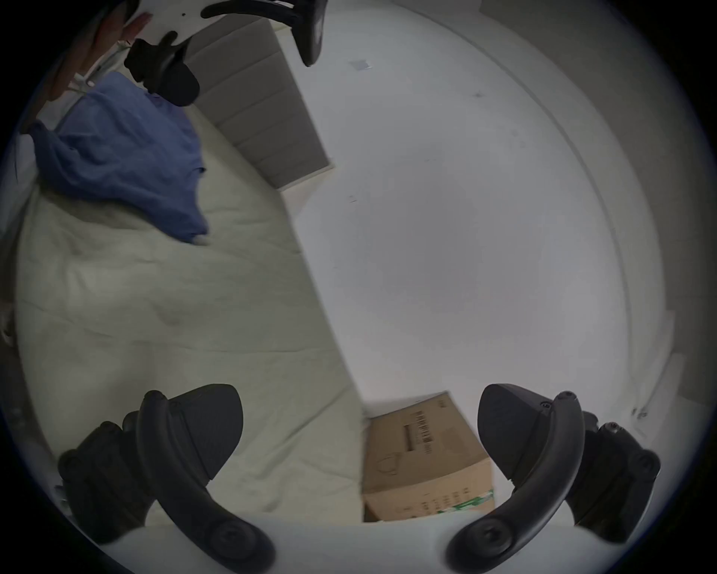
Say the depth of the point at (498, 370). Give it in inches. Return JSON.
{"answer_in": 41.1}
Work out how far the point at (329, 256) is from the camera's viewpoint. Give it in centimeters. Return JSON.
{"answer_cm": 116.5}
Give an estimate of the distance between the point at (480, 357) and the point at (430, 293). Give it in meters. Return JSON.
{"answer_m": 0.492}
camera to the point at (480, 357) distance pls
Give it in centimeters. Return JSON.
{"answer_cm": 106.3}
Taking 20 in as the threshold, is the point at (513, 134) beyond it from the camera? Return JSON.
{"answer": true}
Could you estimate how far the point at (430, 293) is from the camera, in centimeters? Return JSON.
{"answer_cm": 110.7}
